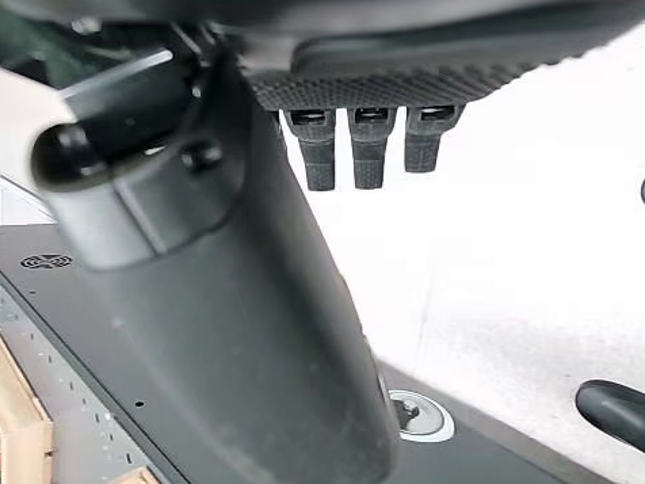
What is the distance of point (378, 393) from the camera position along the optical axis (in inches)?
2.79

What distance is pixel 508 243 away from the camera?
0.58m

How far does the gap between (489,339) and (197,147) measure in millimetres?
635

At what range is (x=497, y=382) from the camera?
607 mm

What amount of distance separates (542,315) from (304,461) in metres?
0.58

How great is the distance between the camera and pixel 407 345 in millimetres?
692

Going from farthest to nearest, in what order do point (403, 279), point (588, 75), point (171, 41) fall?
point (403, 279), point (588, 75), point (171, 41)

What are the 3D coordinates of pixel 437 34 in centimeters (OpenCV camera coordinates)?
(1.5, -2.7, 5.2)

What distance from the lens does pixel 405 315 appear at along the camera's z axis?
68.8 centimetres

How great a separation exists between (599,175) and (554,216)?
69mm

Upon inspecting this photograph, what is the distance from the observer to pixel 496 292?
59.4 cm

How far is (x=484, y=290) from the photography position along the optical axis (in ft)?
1.98

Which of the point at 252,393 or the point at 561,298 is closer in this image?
the point at 252,393

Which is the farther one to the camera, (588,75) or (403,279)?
(403,279)

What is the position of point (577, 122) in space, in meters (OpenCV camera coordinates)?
(0.316, -0.149, 0.509)

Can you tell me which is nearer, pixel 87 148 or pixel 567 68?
pixel 87 148

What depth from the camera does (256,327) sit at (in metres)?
0.05

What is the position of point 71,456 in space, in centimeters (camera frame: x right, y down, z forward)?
(-37.2, 31.5, 61.1)

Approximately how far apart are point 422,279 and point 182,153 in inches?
25.39

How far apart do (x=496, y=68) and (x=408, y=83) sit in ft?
0.06

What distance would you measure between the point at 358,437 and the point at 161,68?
2.35 inches

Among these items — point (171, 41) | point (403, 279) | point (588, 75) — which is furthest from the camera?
point (403, 279)

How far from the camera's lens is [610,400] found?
51.3 centimetres
